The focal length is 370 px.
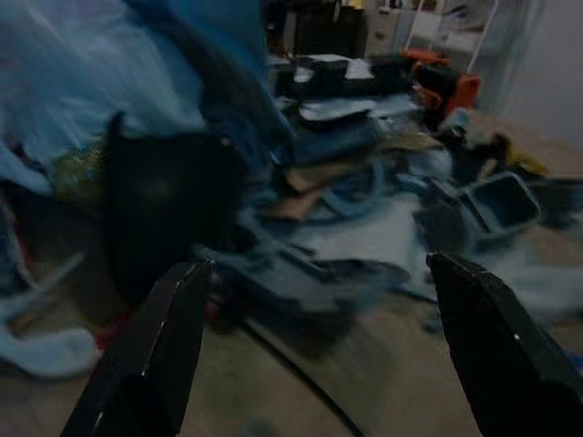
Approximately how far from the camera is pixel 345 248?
0.266m

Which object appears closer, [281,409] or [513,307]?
[513,307]

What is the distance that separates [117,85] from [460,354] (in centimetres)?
24.6

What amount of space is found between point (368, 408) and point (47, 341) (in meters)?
0.165

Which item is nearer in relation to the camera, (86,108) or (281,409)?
(281,409)

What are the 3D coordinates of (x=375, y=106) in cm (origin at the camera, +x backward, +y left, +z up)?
(-36.0, -7.9, 10.8)

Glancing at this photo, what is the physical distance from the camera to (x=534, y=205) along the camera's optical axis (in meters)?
0.295

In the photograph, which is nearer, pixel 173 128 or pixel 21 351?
pixel 21 351

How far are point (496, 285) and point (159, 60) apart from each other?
25.9 centimetres

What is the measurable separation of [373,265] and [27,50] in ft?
0.844

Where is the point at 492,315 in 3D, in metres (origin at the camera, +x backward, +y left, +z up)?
(-0.077, -0.041, -0.021)

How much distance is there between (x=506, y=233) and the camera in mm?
293

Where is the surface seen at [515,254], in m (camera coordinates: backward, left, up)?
(-0.282, -0.169, -0.029)

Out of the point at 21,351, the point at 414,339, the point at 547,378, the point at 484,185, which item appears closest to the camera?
the point at 547,378

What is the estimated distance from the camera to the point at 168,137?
249 millimetres

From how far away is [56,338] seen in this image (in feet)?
0.619

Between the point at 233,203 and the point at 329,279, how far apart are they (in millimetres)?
87

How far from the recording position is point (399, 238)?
0.279 meters

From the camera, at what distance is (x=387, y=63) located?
367mm

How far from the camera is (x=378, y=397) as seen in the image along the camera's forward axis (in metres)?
0.193

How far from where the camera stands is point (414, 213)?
0.304 metres

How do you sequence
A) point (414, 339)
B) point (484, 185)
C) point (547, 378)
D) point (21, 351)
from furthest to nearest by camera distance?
point (484, 185) > point (414, 339) > point (21, 351) > point (547, 378)

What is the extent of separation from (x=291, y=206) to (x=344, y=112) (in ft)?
0.365
